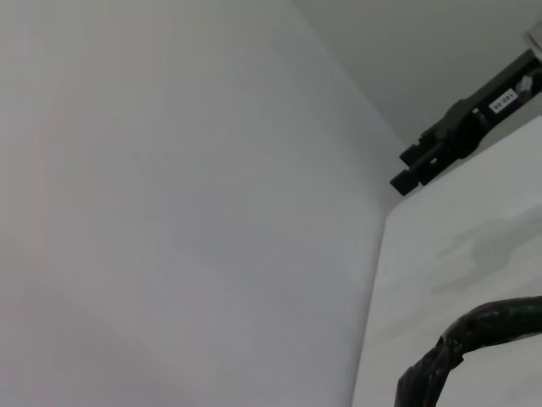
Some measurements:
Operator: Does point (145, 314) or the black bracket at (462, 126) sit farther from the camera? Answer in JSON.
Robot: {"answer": "black bracket at (462, 126)"}
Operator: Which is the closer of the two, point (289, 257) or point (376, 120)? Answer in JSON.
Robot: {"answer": "point (289, 257)"}
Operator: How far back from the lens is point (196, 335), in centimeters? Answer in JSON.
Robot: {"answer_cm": 41.2}
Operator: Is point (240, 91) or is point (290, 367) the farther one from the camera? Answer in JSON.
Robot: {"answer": "point (240, 91)"}
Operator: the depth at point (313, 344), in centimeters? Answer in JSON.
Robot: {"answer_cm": 51.9}
